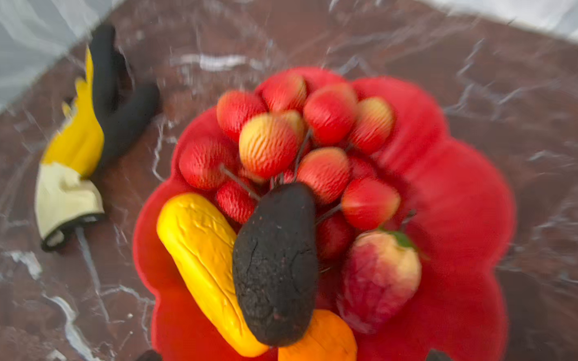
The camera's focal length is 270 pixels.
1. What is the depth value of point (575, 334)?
roughly 17.7cm
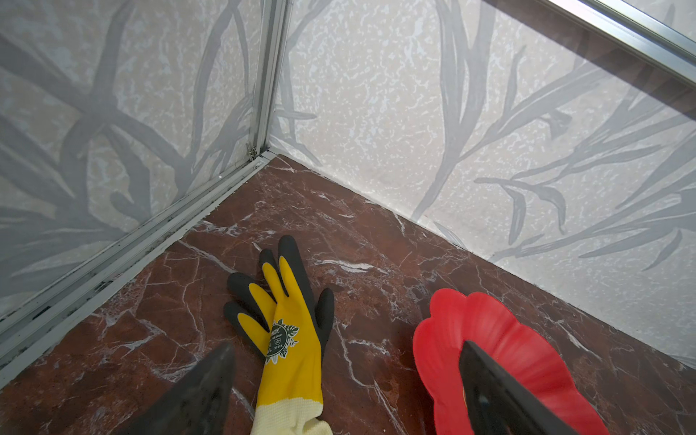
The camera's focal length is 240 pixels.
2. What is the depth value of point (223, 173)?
roughly 48.5cm
